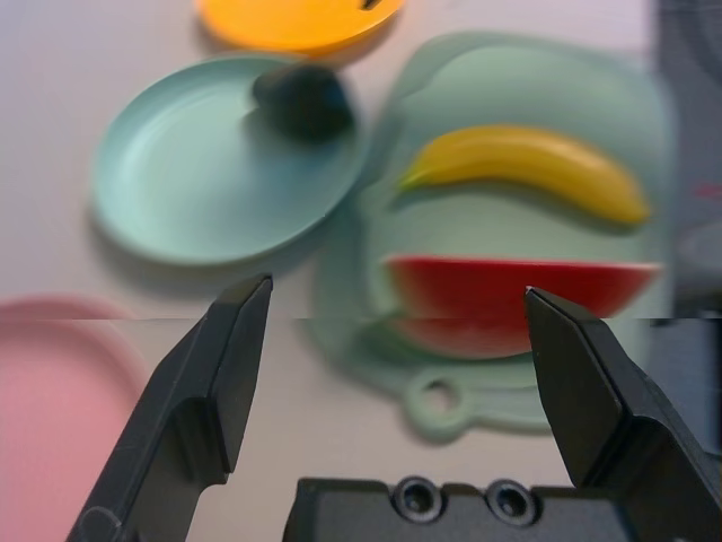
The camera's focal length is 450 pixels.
Find the depth of the spot at pixel 401,314. [millimeters] Digits only. Answer: 218
Distance between the spot at pixel 81,200 and the spot at pixel 538,344 please
[millimeters] Digits only. Answer: 361
closer one? the spot at pixel 232,507 / the spot at pixel 505,220 Answer: spot at pixel 232,507
So how far away from us is the spot at pixel 538,344 in this picture in millimeters? Digits only. Answer: 115
Estimate the distance that separates the spot at pixel 232,507 and the spot at pixel 569,279. [millimeters] Digits only. Answer: 204
From the camera, how far is the spot at pixel 608,207 in millimeters? Digits only. Answer: 291
Based on this photo, what's the distance between the spot at pixel 608,207 and the spot at pixel 401,314 in millimeters? Digits only. Answer: 173
